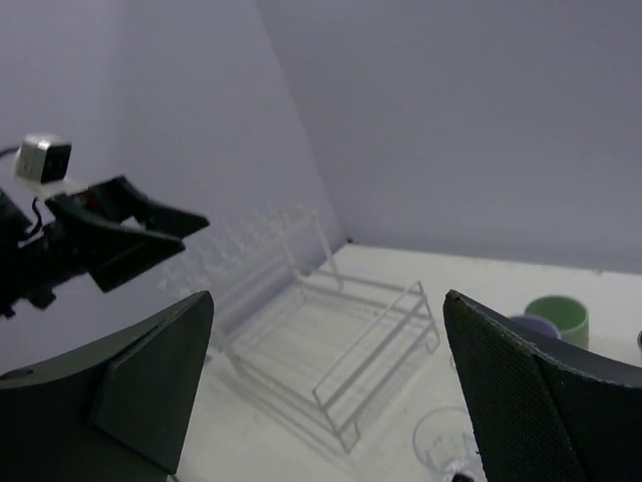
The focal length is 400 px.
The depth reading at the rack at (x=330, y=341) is 81.4 cm.
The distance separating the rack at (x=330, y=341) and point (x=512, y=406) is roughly 73.5 cm.
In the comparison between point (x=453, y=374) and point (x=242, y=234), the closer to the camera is point (x=453, y=374).
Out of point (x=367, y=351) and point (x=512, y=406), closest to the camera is point (x=512, y=406).
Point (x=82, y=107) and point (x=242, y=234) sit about 42.0 cm from each other.
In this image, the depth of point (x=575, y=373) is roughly 7.7 cm.
